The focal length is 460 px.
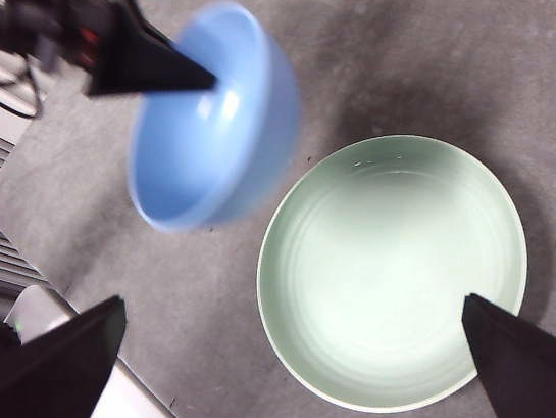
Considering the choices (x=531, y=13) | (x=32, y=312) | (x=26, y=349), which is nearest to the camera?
(x=26, y=349)

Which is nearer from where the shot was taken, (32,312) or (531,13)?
(531,13)

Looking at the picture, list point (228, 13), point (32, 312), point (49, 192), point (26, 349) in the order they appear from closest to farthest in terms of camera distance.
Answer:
point (26, 349)
point (228, 13)
point (32, 312)
point (49, 192)

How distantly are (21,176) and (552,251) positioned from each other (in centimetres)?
71.2

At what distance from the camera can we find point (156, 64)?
317 millimetres

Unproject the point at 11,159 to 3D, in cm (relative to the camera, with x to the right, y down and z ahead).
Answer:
(-42.8, -7.9, 75.7)

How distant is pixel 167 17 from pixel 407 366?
1.897ft

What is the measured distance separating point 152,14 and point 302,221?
48.1 cm

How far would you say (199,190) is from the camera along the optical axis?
35.0 centimetres

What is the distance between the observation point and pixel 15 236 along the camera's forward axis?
0.658 metres

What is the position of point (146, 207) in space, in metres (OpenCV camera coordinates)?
(-0.090, -0.001, 0.319)

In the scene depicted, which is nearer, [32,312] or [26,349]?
[26,349]

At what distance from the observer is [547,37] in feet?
1.136

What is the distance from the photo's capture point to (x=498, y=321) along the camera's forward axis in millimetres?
102

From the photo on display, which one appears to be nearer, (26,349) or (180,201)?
(26,349)

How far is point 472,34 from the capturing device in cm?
38.3

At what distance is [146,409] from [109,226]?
0.221 m

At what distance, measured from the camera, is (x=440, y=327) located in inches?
12.24

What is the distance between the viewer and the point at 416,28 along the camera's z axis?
1.369 ft

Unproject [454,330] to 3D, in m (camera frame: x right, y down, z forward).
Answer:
(0.118, 0.081, 0.306)

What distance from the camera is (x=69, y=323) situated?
0.107 metres

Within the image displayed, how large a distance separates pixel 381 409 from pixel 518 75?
265 millimetres

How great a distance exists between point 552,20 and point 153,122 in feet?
1.045
